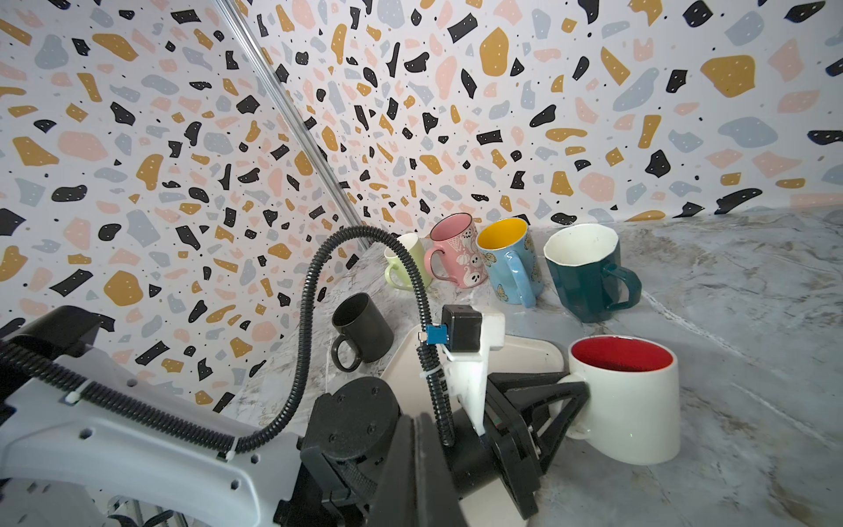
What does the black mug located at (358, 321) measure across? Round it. Looks like 10 cm.
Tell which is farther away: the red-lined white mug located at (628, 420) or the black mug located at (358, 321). That would be the black mug.
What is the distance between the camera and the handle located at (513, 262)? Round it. 42 cm, roughly.
